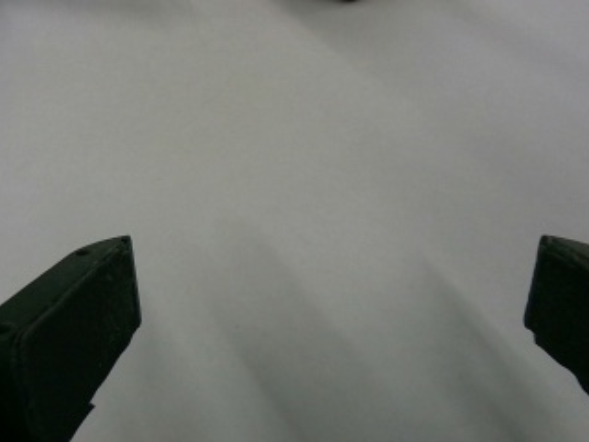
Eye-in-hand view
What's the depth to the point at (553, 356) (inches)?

Looks like 3.2 in.

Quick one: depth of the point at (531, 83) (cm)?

I'd estimate 15.7 cm.

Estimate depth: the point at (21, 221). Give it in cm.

Depth: 14.2 cm.

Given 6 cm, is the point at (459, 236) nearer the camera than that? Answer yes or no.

no

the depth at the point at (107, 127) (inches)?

It's about 6.2 in away.

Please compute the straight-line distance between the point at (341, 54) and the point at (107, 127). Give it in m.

roughly 0.101 m

